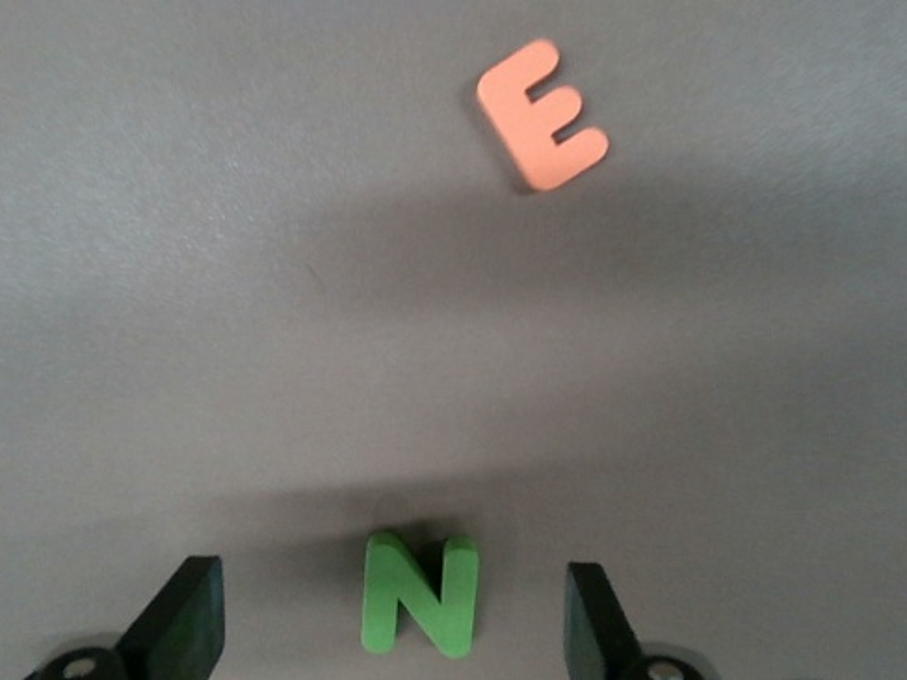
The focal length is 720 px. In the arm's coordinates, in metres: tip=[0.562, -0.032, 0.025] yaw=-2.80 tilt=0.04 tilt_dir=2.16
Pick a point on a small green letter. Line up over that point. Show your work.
Small green letter: pixel (393, 582)
Going straight down, the gripper lands at: (398, 563)
Error right in the image ≈ -0.002 m
Error up in the image ≈ -0.006 m
Image right, in the arm's axes = (cos(yaw), sin(yaw)) = (cos(-2.80), sin(-2.80)) = (-0.942, -0.335)
Image up, in the arm's axes = (-sin(yaw), cos(yaw)) = (0.335, -0.942)
Move = error right × image right + error up × image up = -0.002 × (-0.942, -0.335) + (-0.006) × (0.335, -0.942) = (0.000, 0.006) m
Goal = tip + move = (0.562, -0.032) + (0.000, 0.006) = (0.562, -0.026) m
Distance to move = √(0.000² + 0.006²) = 0.006 m
Lined up to begin with (within 0.02 m)? 0.006 < 0.02, so yes
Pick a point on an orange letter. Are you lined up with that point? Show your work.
Orange letter: pixel (526, 123)
Going straight down, the gripper lands at: (398, 563)
Error right in the image ≈ 0.034 m
Error up in the image ≈ 0.110 m
Image right, in the arm's axes = (cos(yaw), sin(yaw)) = (cos(-2.80), sin(-2.80)) = (-0.942, -0.335)
Image up, in the arm's axes = (-sin(yaw), cos(yaw)) = (0.335, -0.942)
Move = error right × image right + error up × image up = 0.034 × (-0.942, -0.335) + 0.110 × (0.335, -0.942) = (0.005, -0.115) m
Goal = tip + move = (0.562, -0.032) + (0.005, -0.115) = (0.567, -0.147) m
Distance to move = √(0.005² + (-0.115)²) = 0.115 m
Lined up (within 0.02 m)? 0.115 ≥ 0.02, so no
